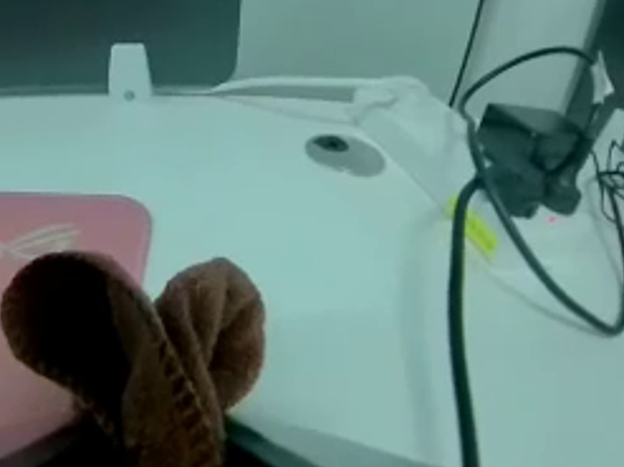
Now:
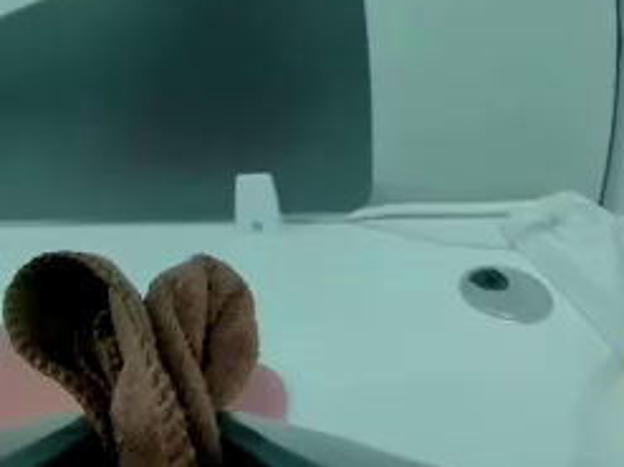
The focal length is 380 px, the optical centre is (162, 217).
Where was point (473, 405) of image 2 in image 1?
[309, 232]
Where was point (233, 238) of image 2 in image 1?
[107, 109]
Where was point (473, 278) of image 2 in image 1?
[318, 142]
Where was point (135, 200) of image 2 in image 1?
[7, 73]
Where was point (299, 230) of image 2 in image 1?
[169, 102]
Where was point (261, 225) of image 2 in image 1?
[133, 96]
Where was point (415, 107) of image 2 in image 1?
[284, 9]
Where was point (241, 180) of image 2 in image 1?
[115, 52]
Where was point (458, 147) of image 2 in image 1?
[320, 51]
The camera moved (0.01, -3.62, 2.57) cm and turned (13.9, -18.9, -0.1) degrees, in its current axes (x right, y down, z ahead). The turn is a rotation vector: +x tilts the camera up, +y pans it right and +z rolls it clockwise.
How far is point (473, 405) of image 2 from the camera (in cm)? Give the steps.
In image 1: (309, 232)
Lens distortion: too large to triangulate
Estimated depth ~ 15.0 cm
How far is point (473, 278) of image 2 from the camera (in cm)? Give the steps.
In image 1: (318, 142)
Lens distortion: too large to triangulate
Estimated depth ~ 23.0 cm
